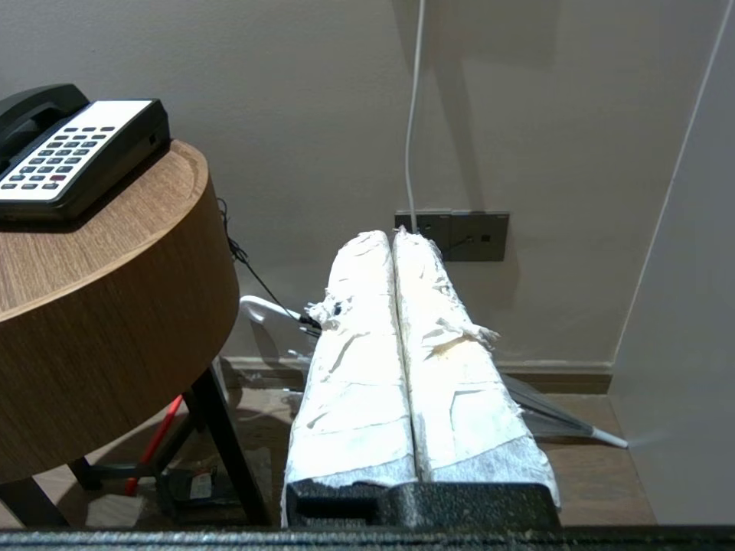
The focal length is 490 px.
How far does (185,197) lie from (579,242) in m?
0.60

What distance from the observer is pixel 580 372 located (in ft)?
3.11

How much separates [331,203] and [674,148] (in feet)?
1.61

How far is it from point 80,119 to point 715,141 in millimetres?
748

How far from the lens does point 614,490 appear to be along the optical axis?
81.8cm

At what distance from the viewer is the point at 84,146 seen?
0.48 metres

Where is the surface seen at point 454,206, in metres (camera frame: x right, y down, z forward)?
(0.133, -0.107, 0.769)

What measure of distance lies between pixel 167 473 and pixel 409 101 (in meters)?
0.75

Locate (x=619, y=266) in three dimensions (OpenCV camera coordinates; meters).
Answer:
(0.407, -0.014, 0.812)

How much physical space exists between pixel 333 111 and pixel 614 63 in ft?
1.20

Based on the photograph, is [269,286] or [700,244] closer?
[700,244]

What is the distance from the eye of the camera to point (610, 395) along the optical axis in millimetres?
949

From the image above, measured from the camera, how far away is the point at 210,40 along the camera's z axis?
2.127 ft

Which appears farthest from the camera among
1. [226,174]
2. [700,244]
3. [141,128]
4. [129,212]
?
[226,174]

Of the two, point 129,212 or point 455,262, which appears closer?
point 129,212

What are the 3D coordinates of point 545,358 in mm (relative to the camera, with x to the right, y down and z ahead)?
(335, 157, 945)

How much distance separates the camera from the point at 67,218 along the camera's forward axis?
17.13 inches

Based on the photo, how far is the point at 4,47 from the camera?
0.67 metres

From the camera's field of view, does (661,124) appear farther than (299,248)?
No

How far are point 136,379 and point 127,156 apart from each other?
9.50 inches

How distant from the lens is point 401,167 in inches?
29.02

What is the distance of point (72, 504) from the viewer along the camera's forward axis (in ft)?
2.84

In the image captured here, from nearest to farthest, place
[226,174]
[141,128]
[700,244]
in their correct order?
[141,128] < [700,244] < [226,174]
